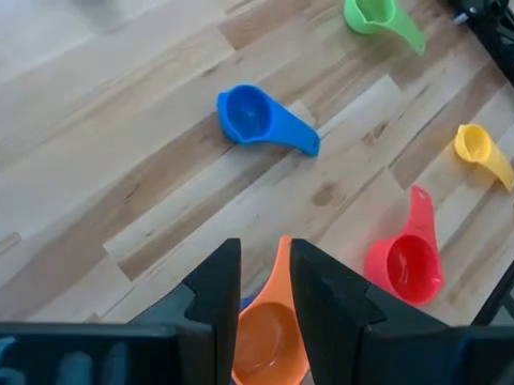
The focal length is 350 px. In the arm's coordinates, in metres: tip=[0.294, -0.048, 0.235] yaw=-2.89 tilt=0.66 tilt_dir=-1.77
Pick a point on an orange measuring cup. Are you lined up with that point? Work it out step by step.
Orange measuring cup: at (270, 359)
Spot straight below the gripper: (166, 271)
Gap right in the image ≈ 0.100 m
Gap up in the image ≈ -0.084 m
Image right, in the arm's axes = (cos(yaw), sin(yaw)) = (cos(-2.89), sin(-2.89)) = (-0.969, -0.249)
Image up, in the arm's axes = (-sin(yaw), cos(yaw)) = (0.249, -0.969)
Move = gap right * image right + gap up * image up = 0.100 * (-0.969, -0.249) + (-0.084) * (0.249, -0.969) = (-0.118, 0.056) m
Goal = tip + move = (0.294, -0.048) + (-0.118, 0.056) = (0.176, 0.008) m
Distance to move = sqrt((-0.118)^2 + 0.056^2) = 0.131 m
Lined up (within 0.02 m)? 0.131 >= 0.02, so no
